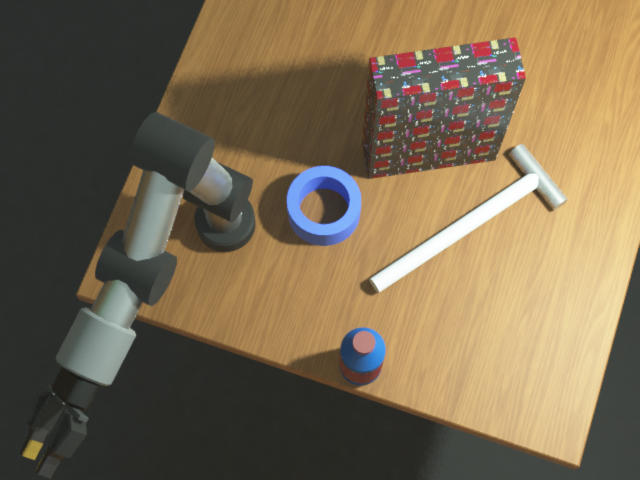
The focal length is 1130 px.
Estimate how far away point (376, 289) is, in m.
1.66
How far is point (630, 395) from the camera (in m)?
2.51
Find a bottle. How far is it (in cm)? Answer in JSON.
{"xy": [361, 356], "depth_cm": 151.8}
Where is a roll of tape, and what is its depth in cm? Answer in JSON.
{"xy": [324, 181], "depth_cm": 169.4}
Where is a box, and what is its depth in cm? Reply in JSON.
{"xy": [440, 106], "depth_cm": 152.0}
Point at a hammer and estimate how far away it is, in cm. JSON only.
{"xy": [477, 217], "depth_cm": 167.9}
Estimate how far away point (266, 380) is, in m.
2.52
